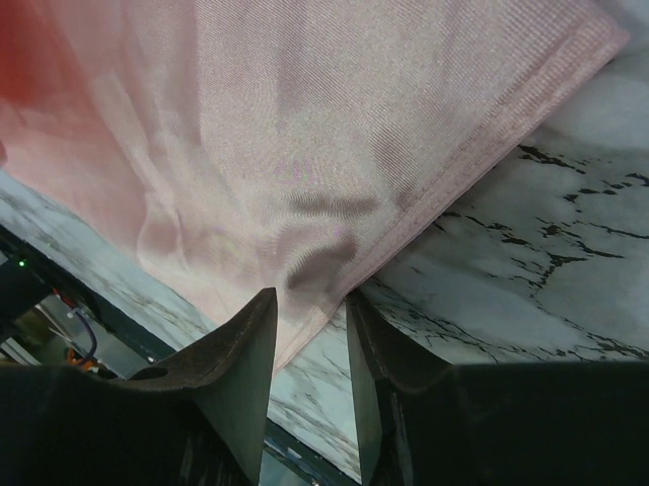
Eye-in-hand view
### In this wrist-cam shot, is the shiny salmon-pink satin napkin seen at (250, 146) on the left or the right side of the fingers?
left

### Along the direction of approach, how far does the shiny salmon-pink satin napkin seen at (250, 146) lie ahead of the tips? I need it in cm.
2.2

